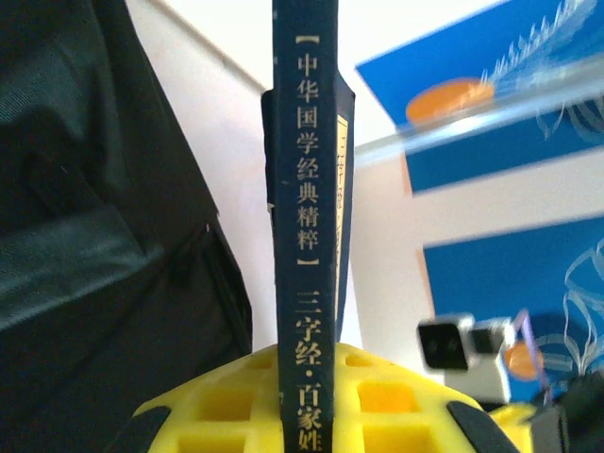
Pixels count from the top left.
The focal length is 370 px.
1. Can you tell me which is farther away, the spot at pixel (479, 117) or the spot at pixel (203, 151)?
the spot at pixel (479, 117)
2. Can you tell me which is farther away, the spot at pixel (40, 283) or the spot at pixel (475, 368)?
the spot at pixel (475, 368)
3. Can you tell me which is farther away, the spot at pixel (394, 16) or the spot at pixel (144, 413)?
the spot at pixel (394, 16)
